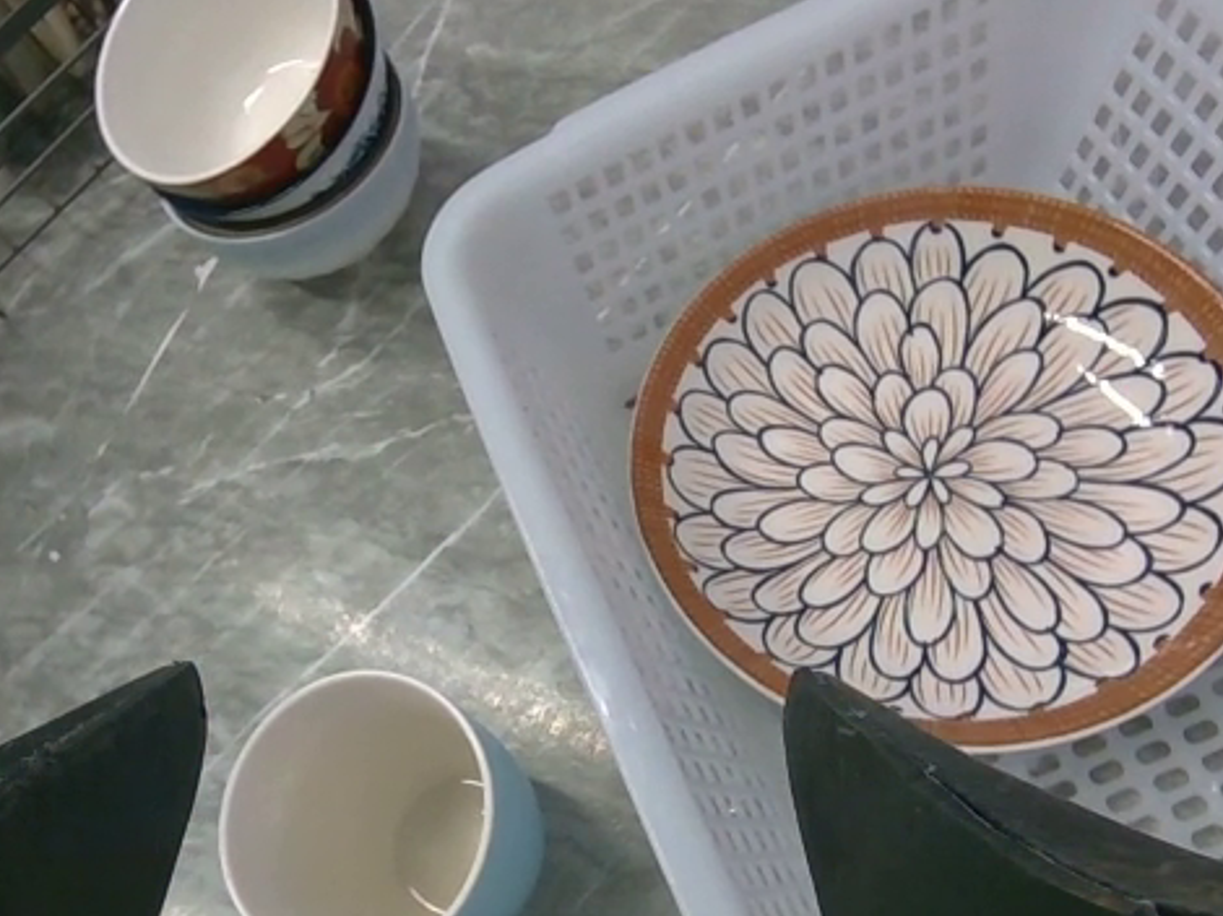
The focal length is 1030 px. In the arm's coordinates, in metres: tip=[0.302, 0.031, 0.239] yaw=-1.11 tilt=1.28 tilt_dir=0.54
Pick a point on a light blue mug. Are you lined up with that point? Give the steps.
Light blue mug: at (381, 821)
Where the gripper would land if lowered straight down: (637, 820)
Offset right in the picture ≈ -0.103 m
Offset up in the picture ≈ 0.014 m
Picture right, in the arm's axes = (cos(yaw), sin(yaw)) = (cos(-1.11), sin(-1.11)) = (0.445, -0.896)
Picture up, in the arm's axes = (-sin(yaw), cos(yaw)) = (0.896, 0.445)
Move = offset right × picture right + offset up × picture up = -0.103 × (0.445, -0.896) + 0.014 × (0.896, 0.445) = (-0.033, 0.099) m
Target = tip + move = (0.302, 0.031) + (-0.033, 0.099) = (0.269, 0.130) m
Distance to move = √((-0.033)² + 0.099²) = 0.104 m
Lined up (within 0.02 m)? 0.104 ≥ 0.02, so no
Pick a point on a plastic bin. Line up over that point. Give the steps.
Plastic bin: at (1156, 84)
Where the gripper would land if lowered straight down: (637, 820)
Offset right in the picture ≈ 0.176 m
Offset up in the picture ≈ 0.234 m
Picture right, in the arm's axes = (cos(yaw), sin(yaw)) = (cos(-1.11), sin(-1.11)) = (0.445, -0.896)
Picture up, in the arm's axes = (-sin(yaw), cos(yaw)) = (0.896, 0.445)
Move = offset right × picture right + offset up × picture up = 0.176 × (0.445, -0.896) + 0.234 × (0.896, 0.445) = (0.288, -0.054) m
Target = tip + move = (0.302, 0.031) + (0.288, -0.054) = (0.590, -0.023) m
Distance to move = √(0.288² + (-0.054)²) = 0.293 m
Lined up before moving (within 0.02 m)? 0.293 ≥ 0.02, so no
